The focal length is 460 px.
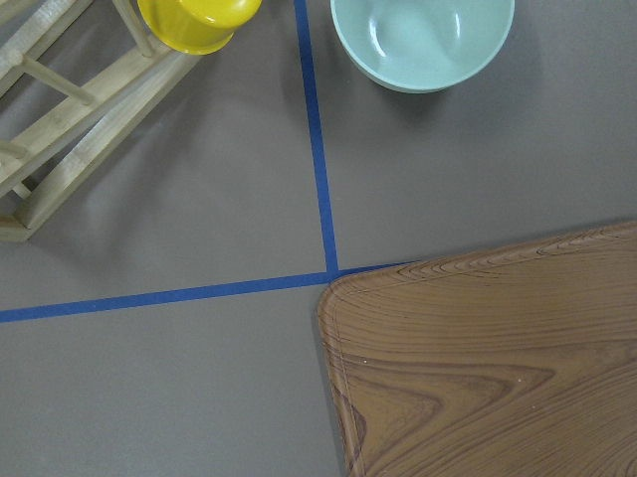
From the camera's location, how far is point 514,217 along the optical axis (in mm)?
392

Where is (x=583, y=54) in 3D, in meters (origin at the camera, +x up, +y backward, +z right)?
(0.160, -0.394, 0.226)

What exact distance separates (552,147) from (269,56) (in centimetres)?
25.4

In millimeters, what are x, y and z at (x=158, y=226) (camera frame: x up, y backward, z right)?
(13, -393, -136)

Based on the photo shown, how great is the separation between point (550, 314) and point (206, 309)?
0.286 meters

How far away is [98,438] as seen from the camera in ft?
1.279

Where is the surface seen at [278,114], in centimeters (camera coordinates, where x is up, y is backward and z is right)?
(10.8, -39.5, -3.5)

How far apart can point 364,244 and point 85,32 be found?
0.300 meters

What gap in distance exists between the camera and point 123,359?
1.283 feet

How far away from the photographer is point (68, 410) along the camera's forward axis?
0.390 meters

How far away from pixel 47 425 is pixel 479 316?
14.71 inches

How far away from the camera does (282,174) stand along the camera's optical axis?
1.293ft

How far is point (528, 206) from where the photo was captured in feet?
1.286

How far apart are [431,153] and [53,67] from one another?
33.2 cm

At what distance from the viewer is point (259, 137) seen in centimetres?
39.5

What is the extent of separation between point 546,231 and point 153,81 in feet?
1.142

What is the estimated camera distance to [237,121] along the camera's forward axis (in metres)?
0.395

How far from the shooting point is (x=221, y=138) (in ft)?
1.295
